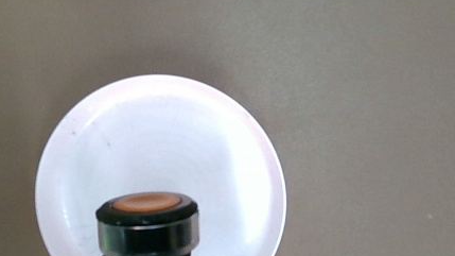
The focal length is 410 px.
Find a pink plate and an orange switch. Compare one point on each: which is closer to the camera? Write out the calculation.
Pink plate: at (193, 149), depth ≈ 30.3 cm
Orange switch: at (149, 242), depth ≈ 13.3 cm
Depths: 13.3 < 30.3
Answer: orange switch
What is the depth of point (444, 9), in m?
0.28
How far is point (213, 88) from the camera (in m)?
0.29
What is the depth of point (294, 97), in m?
0.30
